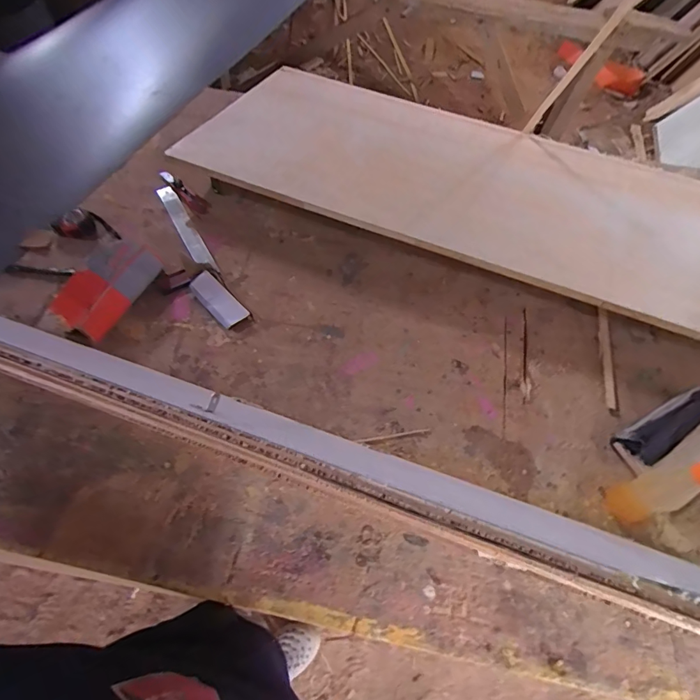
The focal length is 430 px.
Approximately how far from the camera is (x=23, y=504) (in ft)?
2.301

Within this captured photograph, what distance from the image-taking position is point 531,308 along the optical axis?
91.5 cm

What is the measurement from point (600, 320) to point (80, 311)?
3.318ft

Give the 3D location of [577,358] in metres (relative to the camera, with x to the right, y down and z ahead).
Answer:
(0.453, 0.017, 0.853)

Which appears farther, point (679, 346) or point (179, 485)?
point (679, 346)

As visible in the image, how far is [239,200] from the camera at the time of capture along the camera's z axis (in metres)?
1.066

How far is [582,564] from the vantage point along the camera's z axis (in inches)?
9.94

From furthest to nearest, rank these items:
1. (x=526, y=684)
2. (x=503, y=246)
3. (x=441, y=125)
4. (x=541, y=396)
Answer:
1. (x=526, y=684)
2. (x=441, y=125)
3. (x=503, y=246)
4. (x=541, y=396)

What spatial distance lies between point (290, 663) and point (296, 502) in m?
0.873

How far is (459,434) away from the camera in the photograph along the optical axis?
768 millimetres

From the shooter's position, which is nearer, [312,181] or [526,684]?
[312,181]

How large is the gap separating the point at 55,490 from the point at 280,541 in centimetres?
38.4

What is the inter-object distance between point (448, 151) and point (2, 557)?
1183 millimetres

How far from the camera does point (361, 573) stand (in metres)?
0.651

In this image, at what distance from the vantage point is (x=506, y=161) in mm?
1083

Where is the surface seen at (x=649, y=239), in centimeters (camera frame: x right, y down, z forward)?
(68.7, -25.2, 98.2)

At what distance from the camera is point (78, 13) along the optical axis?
5.616ft

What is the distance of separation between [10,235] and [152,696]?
4.232 ft

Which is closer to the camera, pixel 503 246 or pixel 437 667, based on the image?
pixel 503 246

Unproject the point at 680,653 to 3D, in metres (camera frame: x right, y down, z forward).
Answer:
(0.475, 0.436, 0.617)

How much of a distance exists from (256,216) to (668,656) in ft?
3.577

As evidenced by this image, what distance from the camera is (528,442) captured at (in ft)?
2.504

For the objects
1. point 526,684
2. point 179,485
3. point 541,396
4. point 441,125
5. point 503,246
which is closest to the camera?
point 179,485
